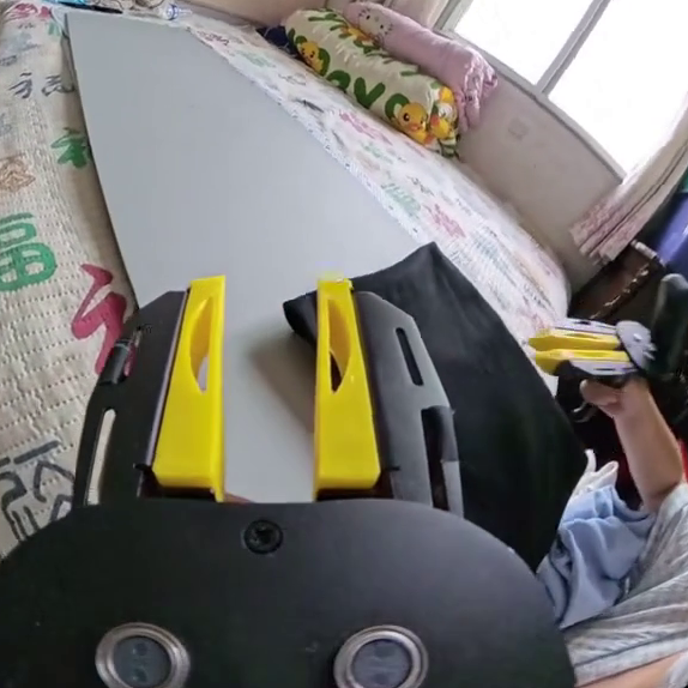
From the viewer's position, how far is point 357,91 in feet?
4.664

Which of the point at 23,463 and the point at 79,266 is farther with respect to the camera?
the point at 79,266

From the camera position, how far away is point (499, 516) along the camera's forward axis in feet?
1.173

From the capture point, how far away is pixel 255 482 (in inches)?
9.62

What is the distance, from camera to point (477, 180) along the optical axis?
1.842 m

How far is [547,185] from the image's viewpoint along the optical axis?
1807 millimetres

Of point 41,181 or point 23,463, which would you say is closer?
point 23,463

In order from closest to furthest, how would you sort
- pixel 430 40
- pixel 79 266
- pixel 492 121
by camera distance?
pixel 79 266 → pixel 430 40 → pixel 492 121

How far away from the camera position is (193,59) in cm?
68.1

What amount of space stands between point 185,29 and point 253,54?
0.344m

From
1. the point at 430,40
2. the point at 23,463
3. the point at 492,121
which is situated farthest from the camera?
the point at 492,121

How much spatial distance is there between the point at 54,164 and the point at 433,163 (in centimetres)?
146.9

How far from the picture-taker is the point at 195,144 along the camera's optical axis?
1.433 ft

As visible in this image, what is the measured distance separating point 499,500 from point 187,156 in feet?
2.054

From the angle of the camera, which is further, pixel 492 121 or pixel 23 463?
pixel 492 121

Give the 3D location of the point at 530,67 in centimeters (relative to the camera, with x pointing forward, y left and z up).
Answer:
(166.9, -145.0, 177.8)

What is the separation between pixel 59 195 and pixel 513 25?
289.9cm

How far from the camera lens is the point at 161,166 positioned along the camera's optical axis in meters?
0.363

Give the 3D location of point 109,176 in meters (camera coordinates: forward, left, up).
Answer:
(0.300, 0.278, 0.193)

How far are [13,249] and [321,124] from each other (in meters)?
0.897

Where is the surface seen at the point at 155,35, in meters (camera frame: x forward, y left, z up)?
(0.687, 0.605, 1.042)

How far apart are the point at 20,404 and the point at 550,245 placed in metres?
2.445

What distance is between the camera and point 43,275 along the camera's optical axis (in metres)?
0.217
